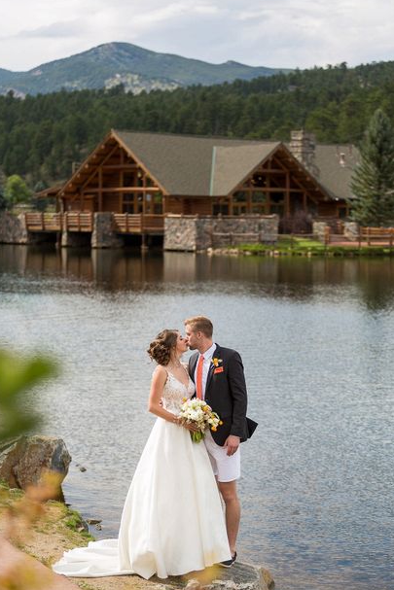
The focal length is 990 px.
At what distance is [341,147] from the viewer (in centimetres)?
6420

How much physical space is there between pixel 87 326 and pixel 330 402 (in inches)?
374

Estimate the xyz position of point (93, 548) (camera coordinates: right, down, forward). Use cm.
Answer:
(-84, 207, 803)

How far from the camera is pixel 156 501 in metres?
7.47

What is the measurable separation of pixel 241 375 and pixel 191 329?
57 cm

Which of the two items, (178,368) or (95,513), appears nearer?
(178,368)

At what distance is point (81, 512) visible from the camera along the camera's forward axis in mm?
10058

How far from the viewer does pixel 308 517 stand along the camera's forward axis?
10052 mm

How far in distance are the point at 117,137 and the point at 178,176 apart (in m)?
4.39

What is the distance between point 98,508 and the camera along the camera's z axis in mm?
10236

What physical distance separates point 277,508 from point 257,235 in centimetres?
4135

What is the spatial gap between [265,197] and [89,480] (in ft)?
153

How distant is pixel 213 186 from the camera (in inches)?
2155

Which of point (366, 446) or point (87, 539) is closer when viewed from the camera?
point (87, 539)

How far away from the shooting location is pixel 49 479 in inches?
105

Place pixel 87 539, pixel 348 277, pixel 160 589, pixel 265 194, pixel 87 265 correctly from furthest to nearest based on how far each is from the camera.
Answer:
pixel 265 194
pixel 87 265
pixel 348 277
pixel 87 539
pixel 160 589

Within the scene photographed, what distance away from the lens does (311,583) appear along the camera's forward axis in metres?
8.35

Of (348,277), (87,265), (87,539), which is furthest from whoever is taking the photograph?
(87,265)

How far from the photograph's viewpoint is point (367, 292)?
30940 mm

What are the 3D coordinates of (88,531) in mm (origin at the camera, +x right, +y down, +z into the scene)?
(-1035, 2245, 9368)

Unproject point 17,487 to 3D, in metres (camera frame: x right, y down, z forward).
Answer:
(-1.85, 1.99, 10.20)

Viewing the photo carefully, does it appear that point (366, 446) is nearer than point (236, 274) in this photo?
Yes

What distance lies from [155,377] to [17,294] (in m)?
23.4
